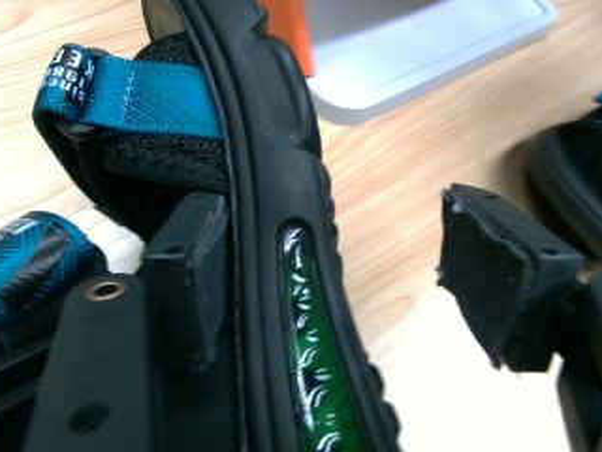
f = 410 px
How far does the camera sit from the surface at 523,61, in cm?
29.2
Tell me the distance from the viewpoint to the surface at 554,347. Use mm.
76
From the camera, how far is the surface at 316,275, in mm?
89
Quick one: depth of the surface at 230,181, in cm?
9.6
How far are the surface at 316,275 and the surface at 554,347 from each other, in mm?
48
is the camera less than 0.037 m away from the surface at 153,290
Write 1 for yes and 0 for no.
0
